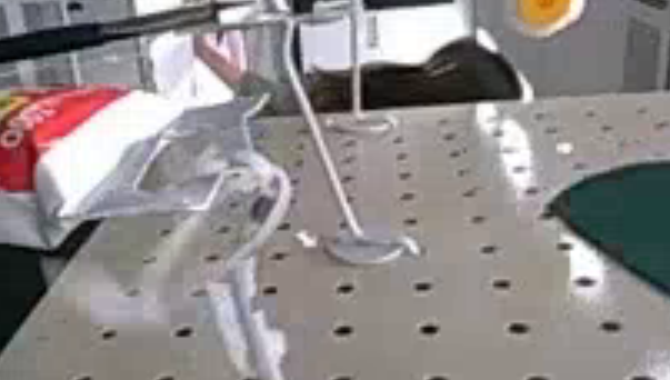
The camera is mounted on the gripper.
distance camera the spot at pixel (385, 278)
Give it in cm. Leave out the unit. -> 29.3
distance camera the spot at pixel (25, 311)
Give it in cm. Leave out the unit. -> 29.0
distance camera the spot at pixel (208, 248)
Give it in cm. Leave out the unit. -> 32.6
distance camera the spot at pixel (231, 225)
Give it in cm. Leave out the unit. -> 34.8
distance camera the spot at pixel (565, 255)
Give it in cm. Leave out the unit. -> 30.2
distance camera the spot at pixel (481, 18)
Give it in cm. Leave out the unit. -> 684.1
